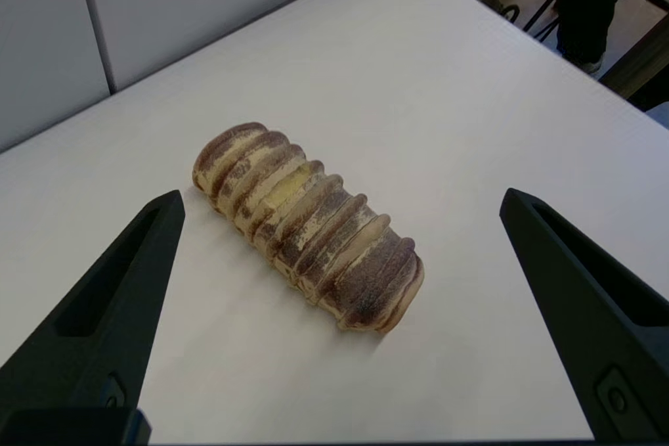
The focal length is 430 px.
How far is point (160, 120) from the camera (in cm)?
29.9
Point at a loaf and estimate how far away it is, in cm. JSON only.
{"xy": [331, 245], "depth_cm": 22.9}
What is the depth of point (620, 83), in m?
1.049
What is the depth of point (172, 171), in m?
0.281
